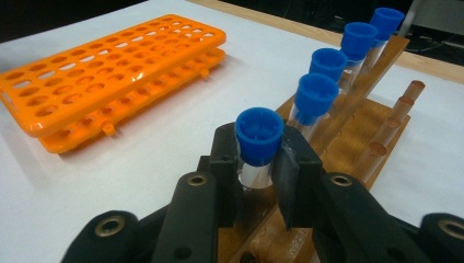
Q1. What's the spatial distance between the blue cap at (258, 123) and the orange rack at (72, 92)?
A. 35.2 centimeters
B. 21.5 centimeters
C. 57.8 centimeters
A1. B

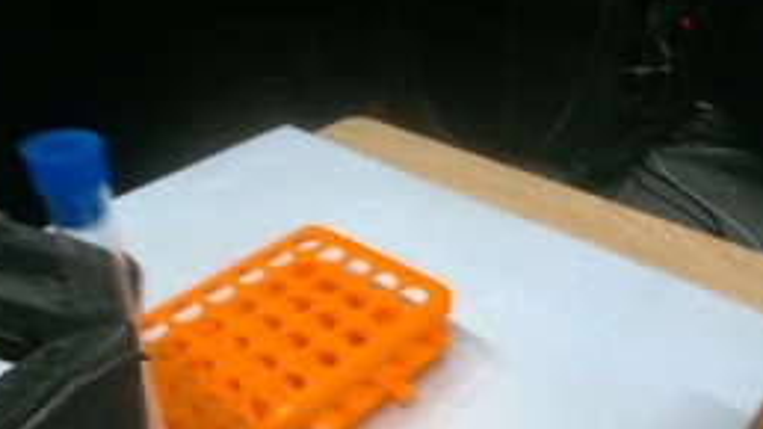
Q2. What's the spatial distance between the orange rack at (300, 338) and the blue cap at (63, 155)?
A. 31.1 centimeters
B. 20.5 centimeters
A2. B

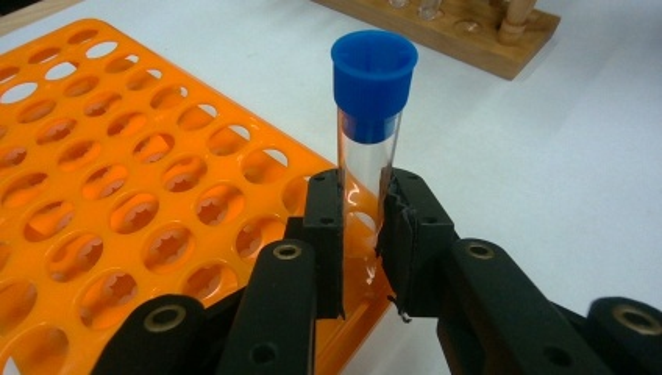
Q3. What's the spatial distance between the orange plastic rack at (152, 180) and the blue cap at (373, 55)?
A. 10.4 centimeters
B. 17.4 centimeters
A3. A

